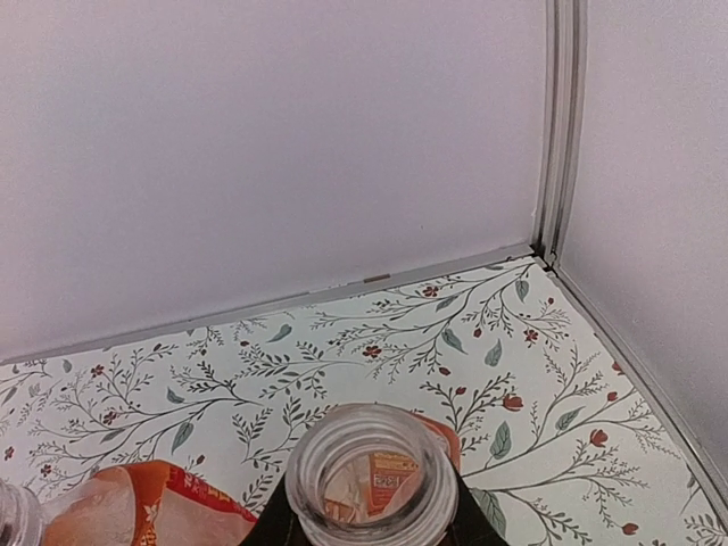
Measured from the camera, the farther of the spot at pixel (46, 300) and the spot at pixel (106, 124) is the spot at pixel (46, 300).
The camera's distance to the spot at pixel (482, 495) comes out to 21.9 cm.
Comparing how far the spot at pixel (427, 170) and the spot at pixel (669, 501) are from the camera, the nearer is the spot at pixel (669, 501).
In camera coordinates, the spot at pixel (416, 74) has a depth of 31.6 cm.
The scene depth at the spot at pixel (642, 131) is 26.6 cm.
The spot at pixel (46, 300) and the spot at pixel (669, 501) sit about 62.9 cm from each other.
